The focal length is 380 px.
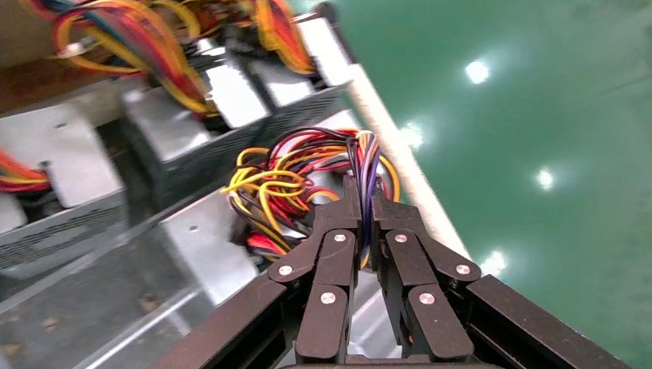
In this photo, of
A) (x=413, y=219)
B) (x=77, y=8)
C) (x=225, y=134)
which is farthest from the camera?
(x=225, y=134)

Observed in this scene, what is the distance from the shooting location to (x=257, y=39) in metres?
0.272

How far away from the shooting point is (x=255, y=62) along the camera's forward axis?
11.14 inches

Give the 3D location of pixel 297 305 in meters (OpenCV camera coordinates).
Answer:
(-0.007, 0.032, 0.100)

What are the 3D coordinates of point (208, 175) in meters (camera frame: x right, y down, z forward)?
(-0.101, -0.008, 0.332)

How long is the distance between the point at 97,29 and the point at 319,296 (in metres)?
0.189

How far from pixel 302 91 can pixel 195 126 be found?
8.6cm

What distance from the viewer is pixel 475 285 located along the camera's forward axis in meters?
0.093

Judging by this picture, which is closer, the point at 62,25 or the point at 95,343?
the point at 62,25

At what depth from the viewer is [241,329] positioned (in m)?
0.081

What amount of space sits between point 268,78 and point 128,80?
94mm

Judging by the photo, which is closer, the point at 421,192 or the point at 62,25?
the point at 62,25

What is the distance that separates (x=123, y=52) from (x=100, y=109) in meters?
0.108

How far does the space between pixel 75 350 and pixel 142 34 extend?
0.257m

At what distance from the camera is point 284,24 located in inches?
10.45

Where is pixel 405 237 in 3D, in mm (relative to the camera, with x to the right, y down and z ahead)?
(24, 16, 115)

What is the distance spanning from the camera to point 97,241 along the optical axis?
0.300 m

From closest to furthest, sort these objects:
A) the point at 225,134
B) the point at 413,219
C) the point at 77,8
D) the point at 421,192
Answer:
1. the point at 413,219
2. the point at 77,8
3. the point at 225,134
4. the point at 421,192

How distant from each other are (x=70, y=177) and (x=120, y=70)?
0.068 meters

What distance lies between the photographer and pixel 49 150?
0.213m

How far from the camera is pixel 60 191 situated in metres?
0.210

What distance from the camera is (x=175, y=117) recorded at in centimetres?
25.4
